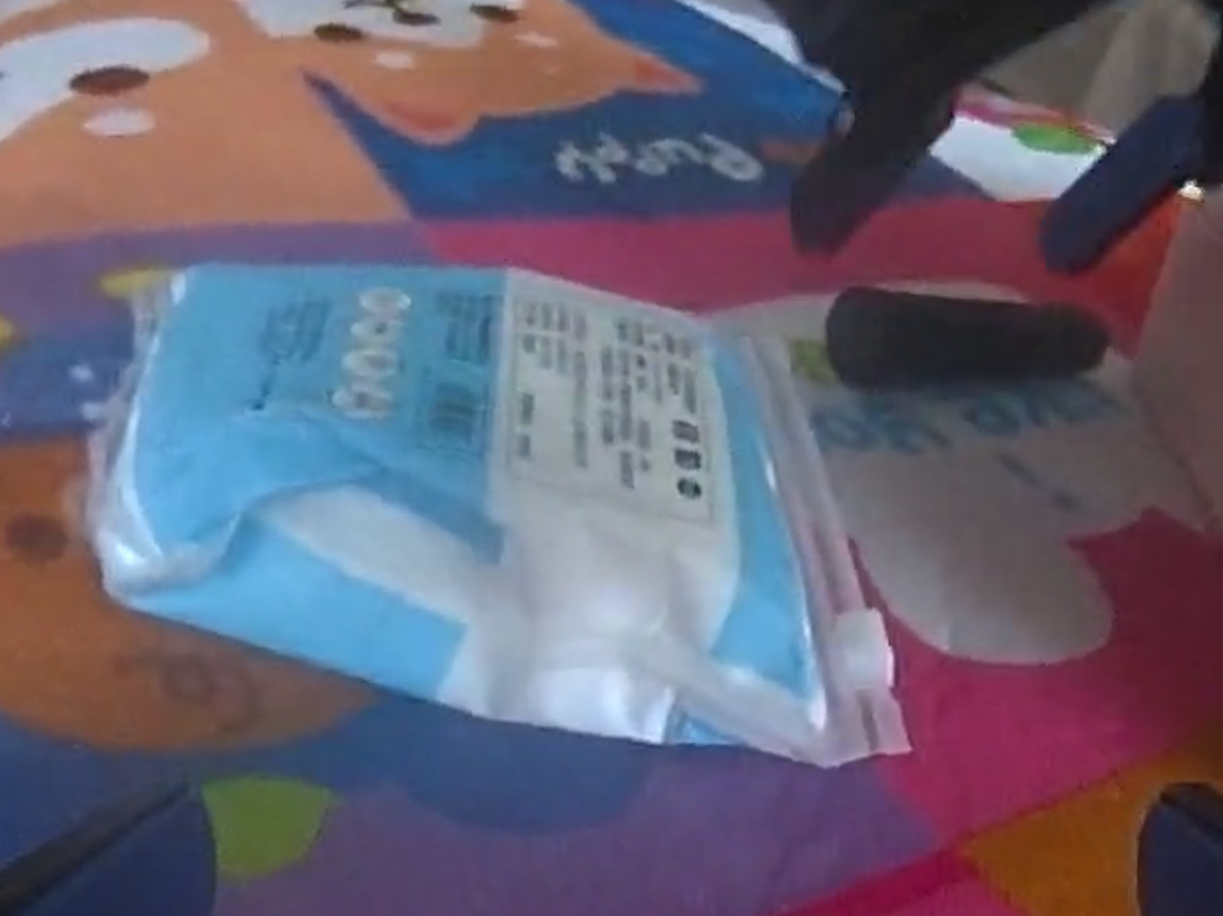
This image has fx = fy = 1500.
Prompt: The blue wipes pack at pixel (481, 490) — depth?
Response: ~19.8 cm

